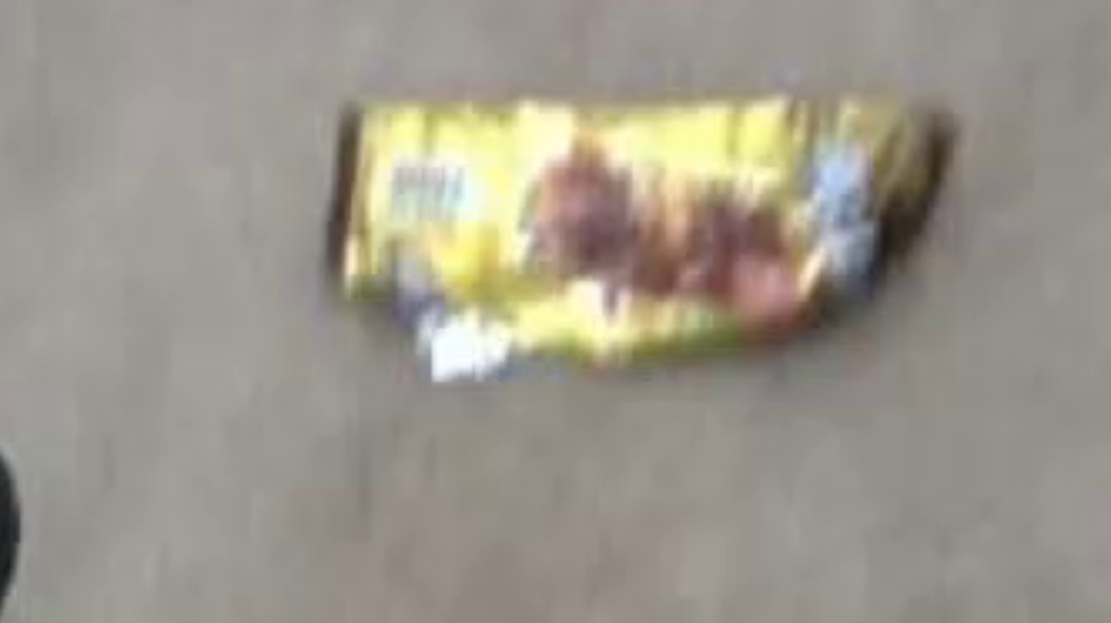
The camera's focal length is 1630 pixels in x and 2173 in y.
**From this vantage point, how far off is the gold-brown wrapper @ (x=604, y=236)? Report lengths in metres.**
0.528 metres from the camera.

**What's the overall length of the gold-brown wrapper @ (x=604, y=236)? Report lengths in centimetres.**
around 18.9 centimetres

